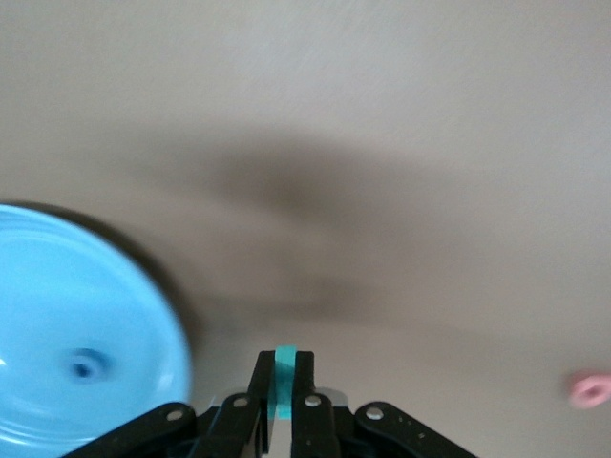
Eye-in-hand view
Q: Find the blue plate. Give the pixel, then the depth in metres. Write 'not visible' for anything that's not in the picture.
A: (57, 402), 0.256 metres
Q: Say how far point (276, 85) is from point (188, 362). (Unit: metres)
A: 0.190
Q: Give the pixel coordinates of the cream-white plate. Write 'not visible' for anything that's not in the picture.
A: not visible
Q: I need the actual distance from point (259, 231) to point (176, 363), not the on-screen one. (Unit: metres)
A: 0.097
